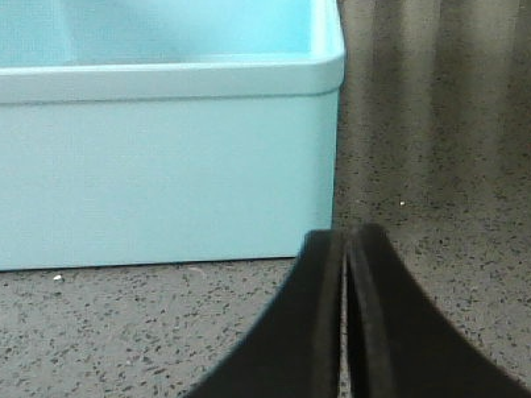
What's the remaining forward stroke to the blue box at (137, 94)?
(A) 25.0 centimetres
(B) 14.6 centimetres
B

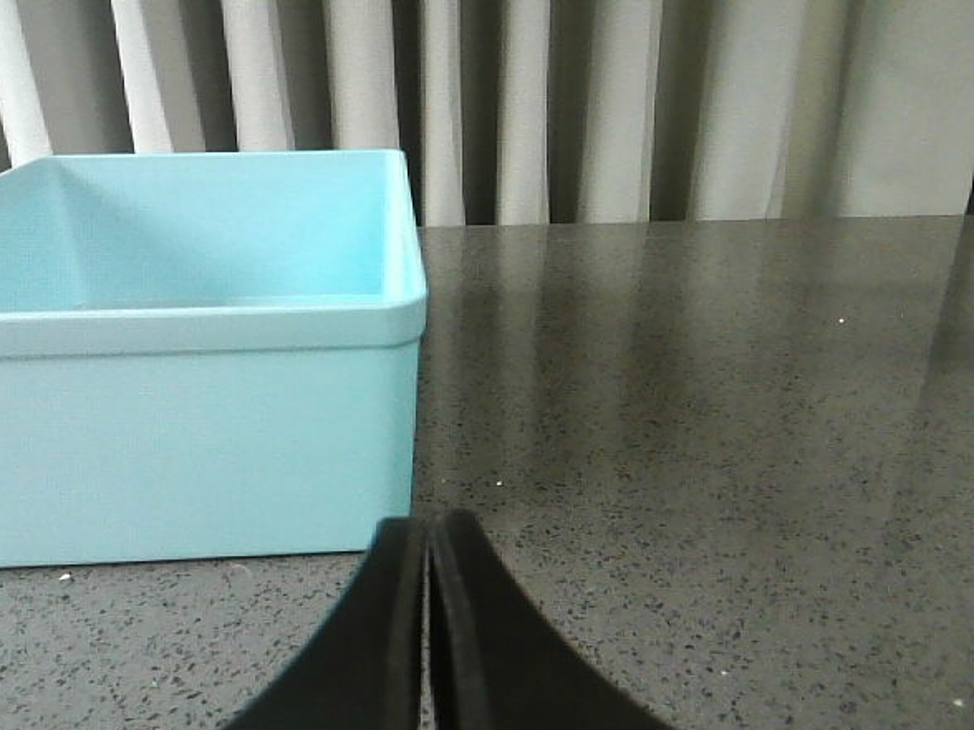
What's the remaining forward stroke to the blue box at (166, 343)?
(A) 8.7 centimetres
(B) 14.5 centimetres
B

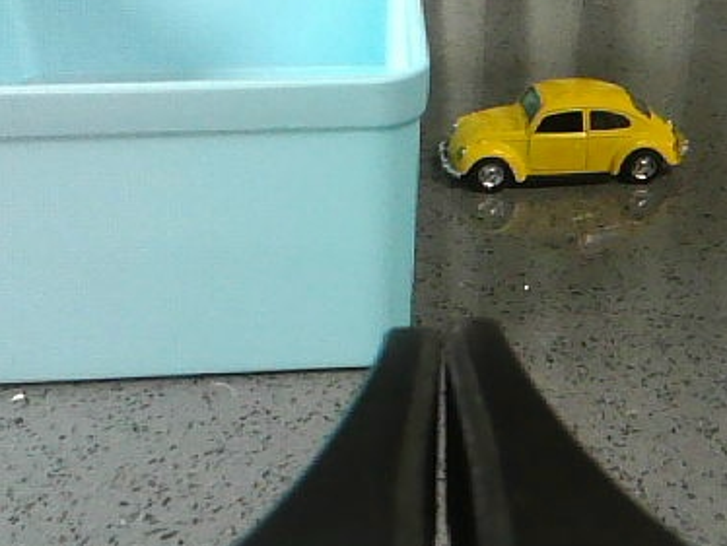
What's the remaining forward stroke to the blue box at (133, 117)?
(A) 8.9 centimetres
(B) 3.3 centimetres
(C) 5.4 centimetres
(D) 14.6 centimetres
D

